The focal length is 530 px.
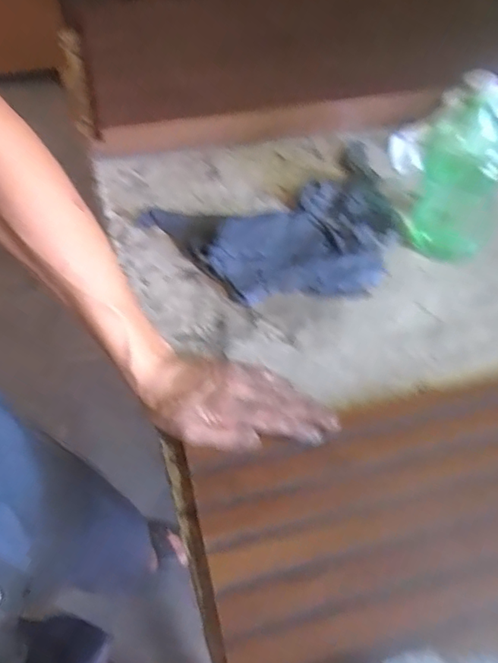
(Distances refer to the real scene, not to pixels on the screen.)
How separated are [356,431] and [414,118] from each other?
1.623ft

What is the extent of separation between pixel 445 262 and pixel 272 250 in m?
0.200

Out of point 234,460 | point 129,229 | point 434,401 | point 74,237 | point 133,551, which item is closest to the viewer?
point 74,237

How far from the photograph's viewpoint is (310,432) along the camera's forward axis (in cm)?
45.8

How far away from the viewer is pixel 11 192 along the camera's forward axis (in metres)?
0.361

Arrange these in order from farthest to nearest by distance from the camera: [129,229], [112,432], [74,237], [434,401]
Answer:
[112,432], [129,229], [434,401], [74,237]

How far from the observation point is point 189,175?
0.698m

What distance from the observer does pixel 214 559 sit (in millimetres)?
405

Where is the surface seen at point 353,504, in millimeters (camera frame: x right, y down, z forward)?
(87, 144, 436)

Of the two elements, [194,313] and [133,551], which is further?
[133,551]

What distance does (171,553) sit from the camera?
3.704ft

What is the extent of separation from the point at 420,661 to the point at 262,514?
0.149 m

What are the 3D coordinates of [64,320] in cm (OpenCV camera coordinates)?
(-51.7, -3.1, 147.6)

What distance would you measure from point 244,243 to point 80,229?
0.229 m

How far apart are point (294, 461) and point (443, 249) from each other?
321 mm

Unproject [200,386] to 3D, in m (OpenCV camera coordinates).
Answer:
(-0.042, 0.048, 0.453)

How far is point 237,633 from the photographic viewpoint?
375mm

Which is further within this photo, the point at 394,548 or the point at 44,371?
the point at 44,371

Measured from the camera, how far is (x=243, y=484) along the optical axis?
0.442 metres

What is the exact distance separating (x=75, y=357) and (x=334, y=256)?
3.457 feet

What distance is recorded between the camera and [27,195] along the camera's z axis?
1.208 feet

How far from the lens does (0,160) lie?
348 mm

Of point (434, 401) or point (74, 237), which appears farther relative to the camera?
point (434, 401)
